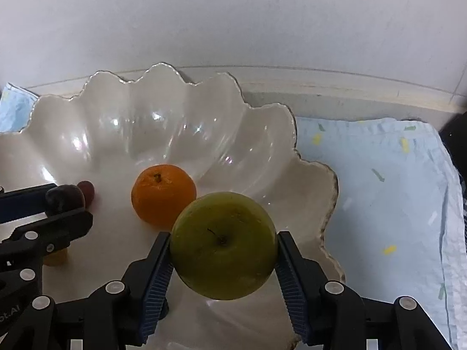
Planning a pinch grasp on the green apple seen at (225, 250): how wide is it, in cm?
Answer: I'd put it at 4.4 cm.
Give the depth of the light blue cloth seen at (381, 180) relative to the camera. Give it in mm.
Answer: Looks like 206 mm.
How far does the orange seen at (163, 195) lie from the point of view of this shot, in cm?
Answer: Roughly 16.9 cm.
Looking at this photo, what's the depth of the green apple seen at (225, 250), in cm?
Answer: Close to 9.5 cm.
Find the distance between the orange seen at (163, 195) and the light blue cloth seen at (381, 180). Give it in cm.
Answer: Around 18.7 cm, point to point.
